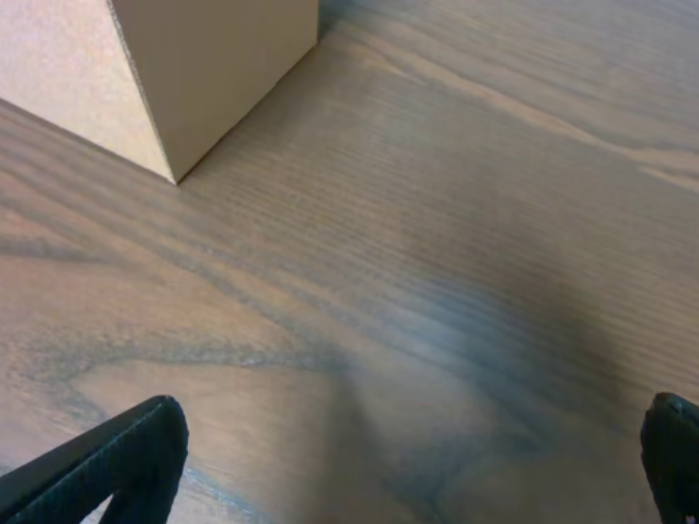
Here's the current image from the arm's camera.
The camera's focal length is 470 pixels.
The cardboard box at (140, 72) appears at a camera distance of 172 mm.
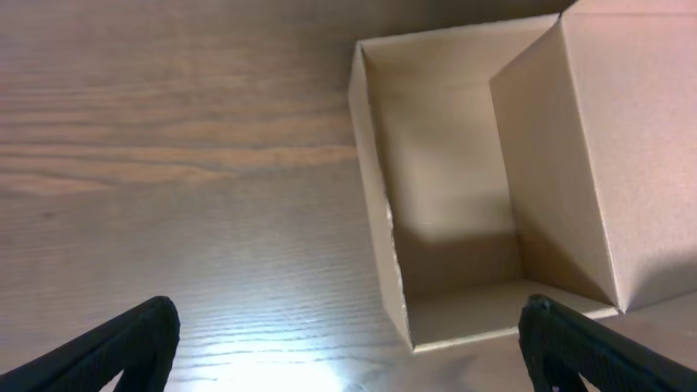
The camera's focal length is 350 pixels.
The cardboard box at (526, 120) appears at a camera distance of 279 mm.
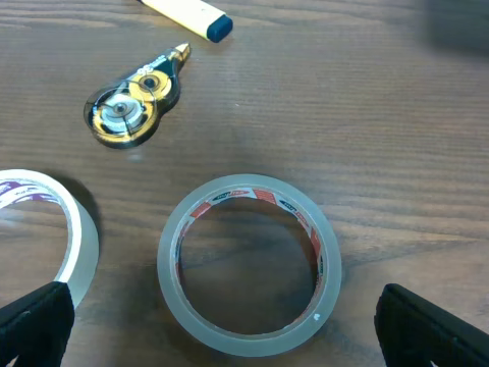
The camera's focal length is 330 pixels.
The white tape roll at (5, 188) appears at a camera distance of 187 mm.
